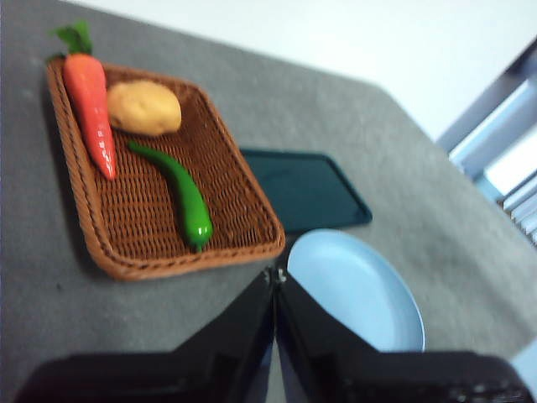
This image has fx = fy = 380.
Turn the picture upside down. Is the carrot now to the right or left of the green pepper at <196, 222>? Right
If someone pokes the right side of the green pepper at <196, 222> from the camera's perspective, does it slide closer or farther with respect to the carrot? Closer
